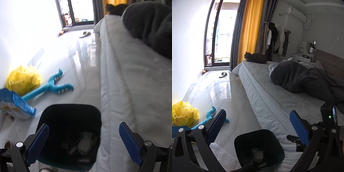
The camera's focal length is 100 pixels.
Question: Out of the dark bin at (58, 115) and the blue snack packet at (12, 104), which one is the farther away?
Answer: The blue snack packet.

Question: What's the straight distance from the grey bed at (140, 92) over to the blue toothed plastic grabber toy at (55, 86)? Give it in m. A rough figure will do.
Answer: ~0.70 m.

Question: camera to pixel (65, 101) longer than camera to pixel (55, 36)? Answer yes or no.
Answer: No.

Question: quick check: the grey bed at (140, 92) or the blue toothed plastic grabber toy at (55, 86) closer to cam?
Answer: The grey bed.

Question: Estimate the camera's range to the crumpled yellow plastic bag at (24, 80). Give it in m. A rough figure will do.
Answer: ~0.75 m.

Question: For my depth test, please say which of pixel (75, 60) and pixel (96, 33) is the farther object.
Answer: Pixel (96, 33).

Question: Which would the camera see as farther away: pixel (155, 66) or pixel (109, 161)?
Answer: Pixel (155, 66).

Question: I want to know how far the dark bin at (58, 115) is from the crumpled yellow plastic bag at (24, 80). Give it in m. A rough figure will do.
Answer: ~0.58 m.

